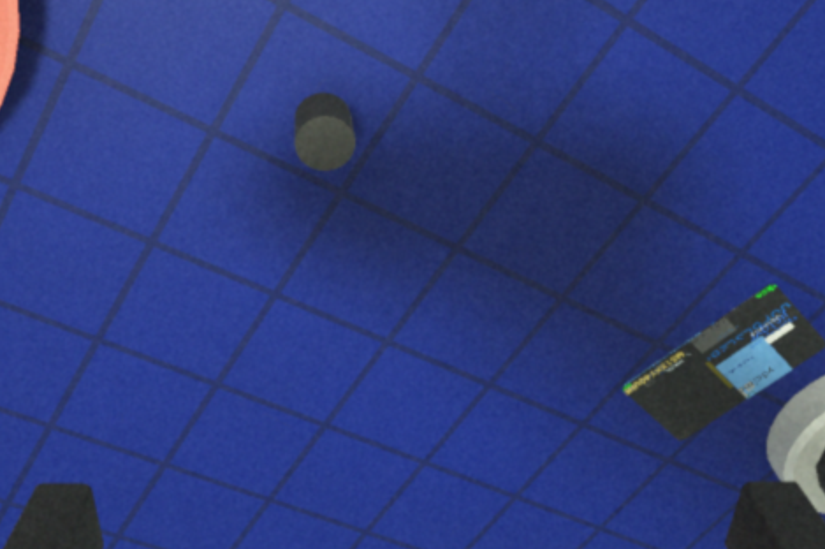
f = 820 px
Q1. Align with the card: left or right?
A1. Right

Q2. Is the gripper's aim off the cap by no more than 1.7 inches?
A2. Yes

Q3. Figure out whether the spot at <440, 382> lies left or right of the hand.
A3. Right

